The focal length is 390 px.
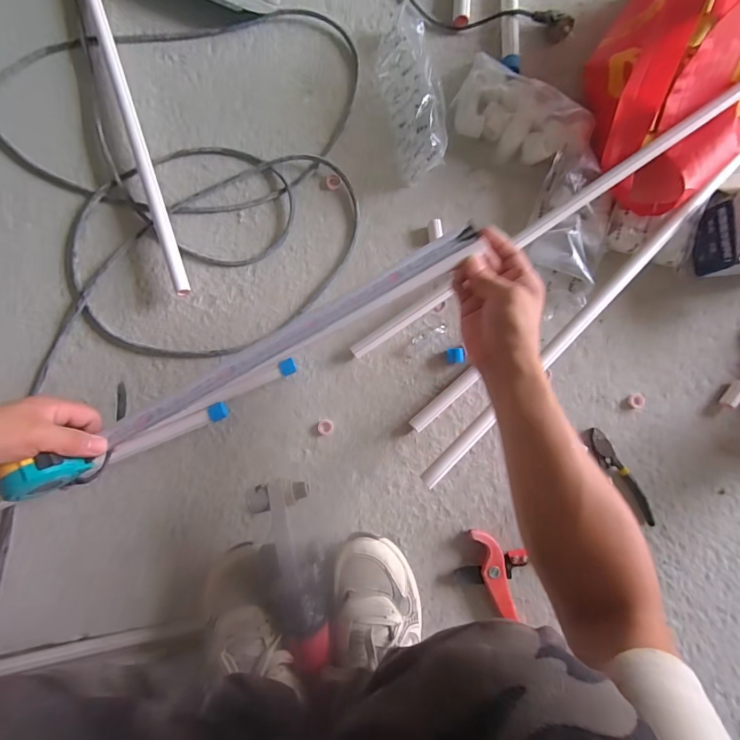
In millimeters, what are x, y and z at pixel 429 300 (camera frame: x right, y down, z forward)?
(88, -103, 575)

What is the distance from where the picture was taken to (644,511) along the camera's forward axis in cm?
56.6

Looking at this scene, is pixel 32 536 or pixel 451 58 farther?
pixel 451 58

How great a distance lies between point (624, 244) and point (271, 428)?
0.571 metres

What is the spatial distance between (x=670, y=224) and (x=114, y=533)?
875 millimetres

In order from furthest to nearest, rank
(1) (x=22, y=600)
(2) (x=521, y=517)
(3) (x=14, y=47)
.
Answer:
(3) (x=14, y=47) → (1) (x=22, y=600) → (2) (x=521, y=517)

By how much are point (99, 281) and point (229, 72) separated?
1.228ft

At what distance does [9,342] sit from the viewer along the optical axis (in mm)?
553

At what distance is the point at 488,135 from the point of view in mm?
593

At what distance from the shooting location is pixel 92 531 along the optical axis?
0.536 m

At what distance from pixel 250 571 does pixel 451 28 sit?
837mm

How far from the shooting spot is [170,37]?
595mm

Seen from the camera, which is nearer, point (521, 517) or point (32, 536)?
point (521, 517)

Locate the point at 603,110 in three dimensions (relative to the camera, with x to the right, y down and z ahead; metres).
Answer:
(0.350, -0.389, 0.584)

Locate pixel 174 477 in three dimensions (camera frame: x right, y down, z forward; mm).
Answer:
(-276, 152, 550)

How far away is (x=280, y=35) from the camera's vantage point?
605 mm

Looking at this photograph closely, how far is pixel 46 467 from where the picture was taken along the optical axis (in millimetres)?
361

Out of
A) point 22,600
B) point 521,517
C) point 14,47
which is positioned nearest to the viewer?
point 521,517

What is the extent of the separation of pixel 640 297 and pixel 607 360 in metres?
0.103

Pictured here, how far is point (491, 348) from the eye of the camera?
0.380 metres

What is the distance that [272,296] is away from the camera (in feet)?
1.890

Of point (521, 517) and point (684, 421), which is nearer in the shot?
point (521, 517)

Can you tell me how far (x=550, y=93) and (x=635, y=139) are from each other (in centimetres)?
13.9
